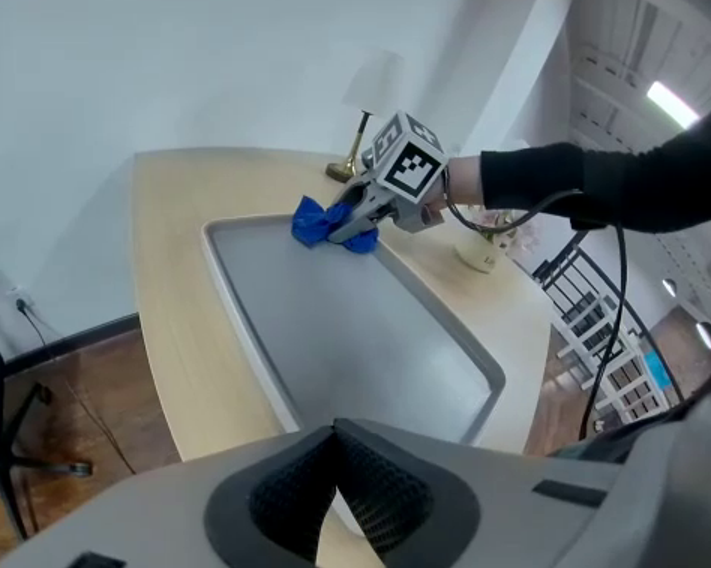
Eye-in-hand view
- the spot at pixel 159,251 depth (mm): 233
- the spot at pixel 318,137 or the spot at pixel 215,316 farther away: spot at pixel 318,137
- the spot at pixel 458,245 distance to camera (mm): 578
